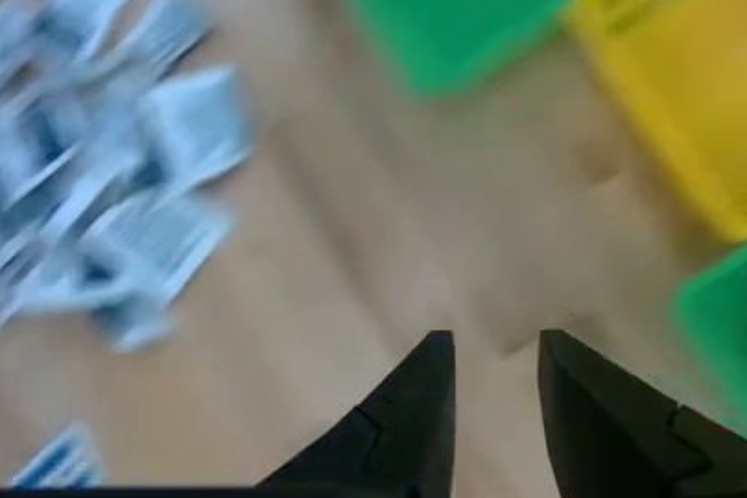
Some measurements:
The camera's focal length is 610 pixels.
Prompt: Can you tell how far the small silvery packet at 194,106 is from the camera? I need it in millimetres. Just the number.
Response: 288

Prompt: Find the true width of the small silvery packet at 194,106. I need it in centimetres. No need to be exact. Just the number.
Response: 4

